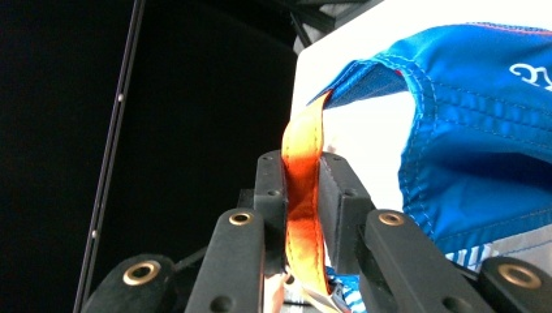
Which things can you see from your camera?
I can see my dark gripper fingers, an orange strap, a blue fabric item with white lettering, a white surface and a black area with a thin dark strip.
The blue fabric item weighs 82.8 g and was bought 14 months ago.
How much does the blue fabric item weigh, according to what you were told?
The blue fabric item weighs 82.8 g.
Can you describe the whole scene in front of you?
Dark gripper fingers with brass-coloured fittings are closed around a strip of fabric in the middle of the view. A blue stitched fabric item with some white lettering lies to the right against a bright white surface. The left side is mostly black, crossed by a long thin dark strip.
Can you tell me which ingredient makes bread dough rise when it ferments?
Yeast
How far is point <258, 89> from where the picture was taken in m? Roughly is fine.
Roughly 1.56 metres
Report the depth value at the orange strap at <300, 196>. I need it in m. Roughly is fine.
Roughly 0.11 metres
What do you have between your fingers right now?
An orange fabric strap
